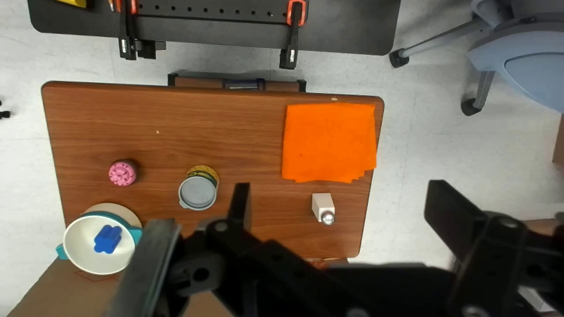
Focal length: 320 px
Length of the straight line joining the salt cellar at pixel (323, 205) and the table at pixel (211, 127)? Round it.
roughly 10 in
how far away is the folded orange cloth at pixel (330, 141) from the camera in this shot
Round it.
roughly 24 in
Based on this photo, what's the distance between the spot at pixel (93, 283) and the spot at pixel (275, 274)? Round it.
roughly 26 in
